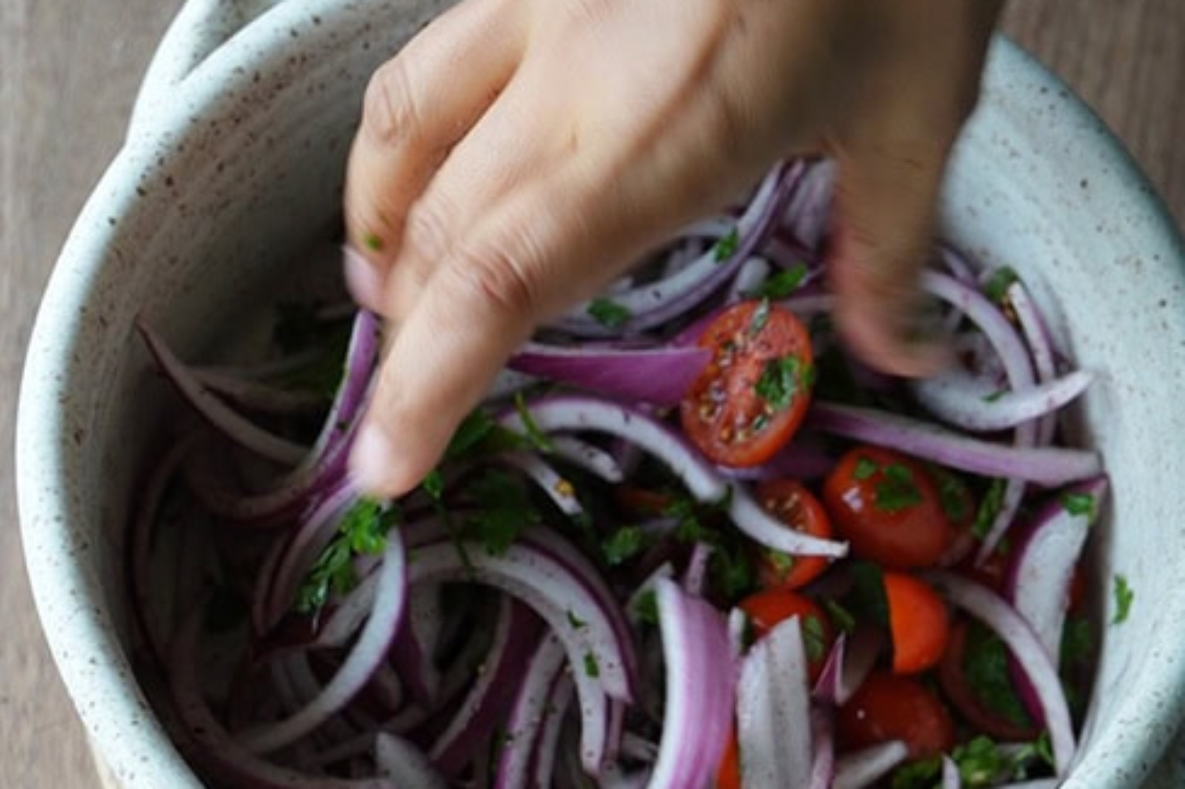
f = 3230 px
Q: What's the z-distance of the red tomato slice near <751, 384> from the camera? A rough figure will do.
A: 59 centimetres
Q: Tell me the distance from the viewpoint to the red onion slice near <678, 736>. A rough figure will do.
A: 57 centimetres
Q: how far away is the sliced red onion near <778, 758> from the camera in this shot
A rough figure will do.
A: 57 centimetres
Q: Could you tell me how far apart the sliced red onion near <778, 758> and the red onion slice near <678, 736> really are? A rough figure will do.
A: 2 centimetres
